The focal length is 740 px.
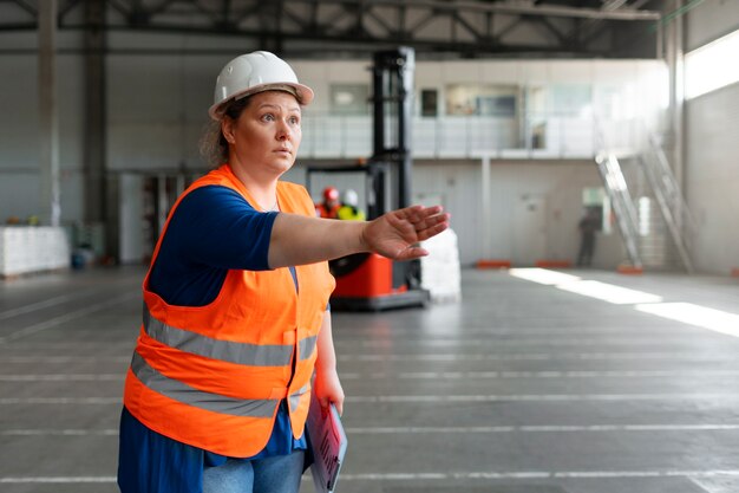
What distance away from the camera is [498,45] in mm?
29000

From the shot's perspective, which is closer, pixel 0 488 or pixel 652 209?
pixel 0 488

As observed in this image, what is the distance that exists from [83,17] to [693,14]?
883 inches

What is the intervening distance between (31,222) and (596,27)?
22684 millimetres

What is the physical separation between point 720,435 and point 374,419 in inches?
97.2

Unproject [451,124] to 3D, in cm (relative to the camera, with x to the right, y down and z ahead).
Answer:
(293, -435, 2645)

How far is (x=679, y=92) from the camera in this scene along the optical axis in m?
24.4

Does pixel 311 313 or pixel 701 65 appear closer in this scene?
pixel 311 313

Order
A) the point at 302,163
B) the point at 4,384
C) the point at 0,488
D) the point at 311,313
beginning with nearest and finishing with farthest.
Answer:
the point at 311,313 < the point at 0,488 < the point at 4,384 < the point at 302,163

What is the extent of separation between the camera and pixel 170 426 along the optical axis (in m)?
1.69

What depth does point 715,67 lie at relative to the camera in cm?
2206

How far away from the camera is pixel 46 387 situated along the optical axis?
6895mm

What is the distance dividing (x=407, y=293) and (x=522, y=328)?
9.52 ft

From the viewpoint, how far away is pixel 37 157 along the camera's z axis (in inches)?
1163

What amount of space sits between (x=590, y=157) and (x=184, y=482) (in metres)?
25.7

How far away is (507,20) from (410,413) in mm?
26302

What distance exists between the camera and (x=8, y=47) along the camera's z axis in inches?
1159

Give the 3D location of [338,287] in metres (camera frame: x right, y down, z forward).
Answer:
(-0.54, 0.72, 12.89)

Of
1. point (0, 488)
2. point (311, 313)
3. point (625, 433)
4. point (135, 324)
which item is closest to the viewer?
point (311, 313)

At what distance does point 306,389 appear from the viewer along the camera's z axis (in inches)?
75.7

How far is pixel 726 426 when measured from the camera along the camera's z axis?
5453mm

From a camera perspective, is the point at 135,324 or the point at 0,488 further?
the point at 135,324

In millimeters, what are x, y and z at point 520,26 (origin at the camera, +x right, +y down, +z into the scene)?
(5980, -8724, 29406)
